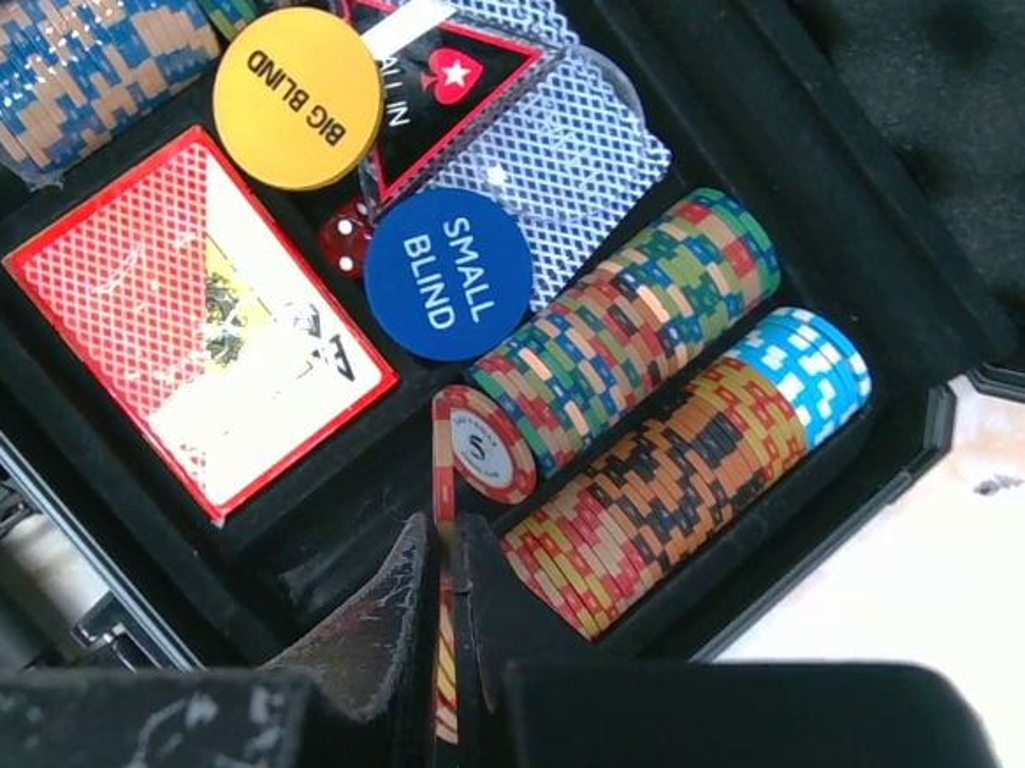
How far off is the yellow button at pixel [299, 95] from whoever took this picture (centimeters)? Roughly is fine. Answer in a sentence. The yellow button at pixel [299, 95] sits 20 centimetres from the camera.
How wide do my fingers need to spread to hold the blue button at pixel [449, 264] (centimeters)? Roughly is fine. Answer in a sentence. The width across the blue button at pixel [449, 264] works out to 5 centimetres.
